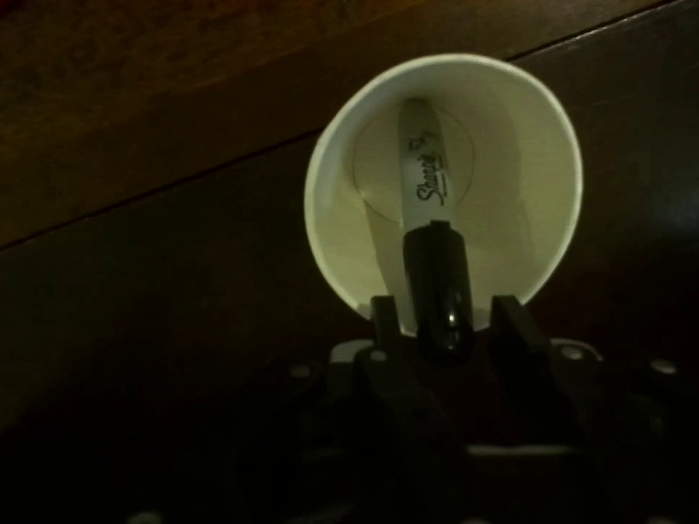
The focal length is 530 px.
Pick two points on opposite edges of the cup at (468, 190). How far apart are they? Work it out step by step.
Physical size ≈ 8.5 cm
Opposite edges: (304, 205), (581, 181)
Size in the image = √((581 - 304)² + (205 - 181)²) = 278 px
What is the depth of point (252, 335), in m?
0.306
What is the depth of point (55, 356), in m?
0.313
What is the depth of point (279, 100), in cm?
26.5
